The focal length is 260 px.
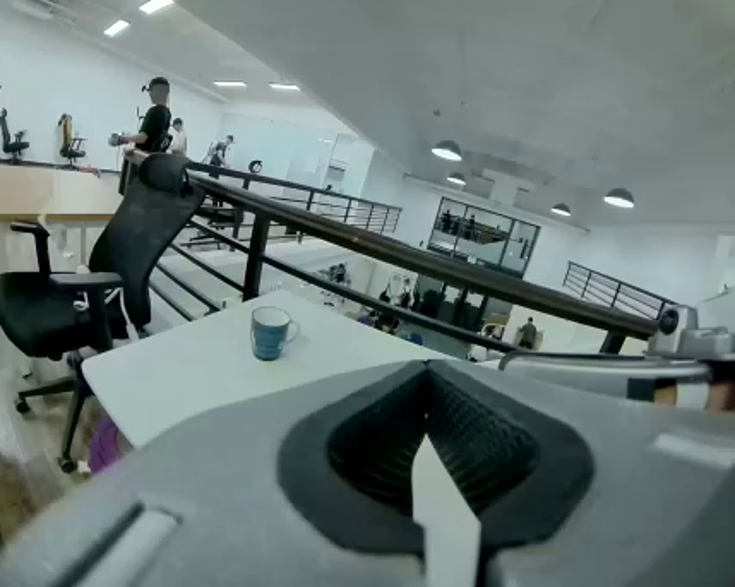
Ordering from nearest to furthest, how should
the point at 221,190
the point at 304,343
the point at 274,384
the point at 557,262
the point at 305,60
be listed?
the point at 274,384, the point at 304,343, the point at 221,190, the point at 305,60, the point at 557,262

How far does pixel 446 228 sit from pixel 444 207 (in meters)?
0.597

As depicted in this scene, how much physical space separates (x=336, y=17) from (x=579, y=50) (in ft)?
9.173

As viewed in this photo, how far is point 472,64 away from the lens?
2.479 m

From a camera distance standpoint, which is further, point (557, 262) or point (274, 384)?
point (557, 262)

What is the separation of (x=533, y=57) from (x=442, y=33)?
1222 millimetres

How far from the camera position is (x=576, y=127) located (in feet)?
8.958

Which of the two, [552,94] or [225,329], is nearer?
[225,329]

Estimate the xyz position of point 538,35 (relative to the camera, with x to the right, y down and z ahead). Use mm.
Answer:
(1776, -2839, 1536)

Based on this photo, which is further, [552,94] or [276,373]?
[552,94]

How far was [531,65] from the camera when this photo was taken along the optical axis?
2.037 metres

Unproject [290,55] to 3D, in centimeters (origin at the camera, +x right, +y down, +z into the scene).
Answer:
(-92.6, -231.6, 196.1)

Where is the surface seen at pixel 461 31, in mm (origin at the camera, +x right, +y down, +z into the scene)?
(981, -3136, 1975)

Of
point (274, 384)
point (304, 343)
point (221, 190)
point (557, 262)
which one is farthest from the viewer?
point (557, 262)

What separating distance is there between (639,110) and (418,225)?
18.886 feet

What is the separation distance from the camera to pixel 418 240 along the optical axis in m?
7.095

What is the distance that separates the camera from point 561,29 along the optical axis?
1319 mm

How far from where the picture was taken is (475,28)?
6.040ft

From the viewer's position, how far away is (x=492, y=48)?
206.0 centimetres

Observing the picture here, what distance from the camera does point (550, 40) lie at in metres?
1.518

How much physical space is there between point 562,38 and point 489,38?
907 millimetres

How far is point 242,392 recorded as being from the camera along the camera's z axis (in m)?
0.433

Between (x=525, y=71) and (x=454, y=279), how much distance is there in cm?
368.7
